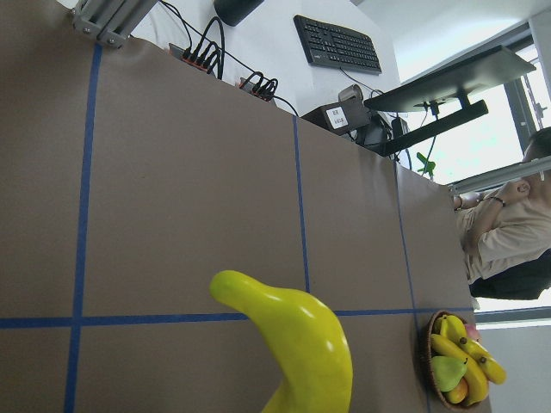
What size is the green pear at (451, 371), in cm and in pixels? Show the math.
Physical size: about 7.5 cm
Edge pixels: (434, 375), (466, 368)
Size in pixels = sqrt((466 - 434)^2 + (375 - 368)^2) = 33 px
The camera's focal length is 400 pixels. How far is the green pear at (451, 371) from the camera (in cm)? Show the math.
Distance = focal length * physical size / size in pixels = 400 * 7.5 / 33 = 90.9 cm
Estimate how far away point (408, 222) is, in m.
1.155
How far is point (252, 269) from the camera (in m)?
0.656
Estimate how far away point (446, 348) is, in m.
0.983
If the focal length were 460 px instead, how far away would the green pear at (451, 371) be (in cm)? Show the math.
Distance = focal length * physical size / size in pixels = 460 * 7.5 / 33 = 104.5 cm
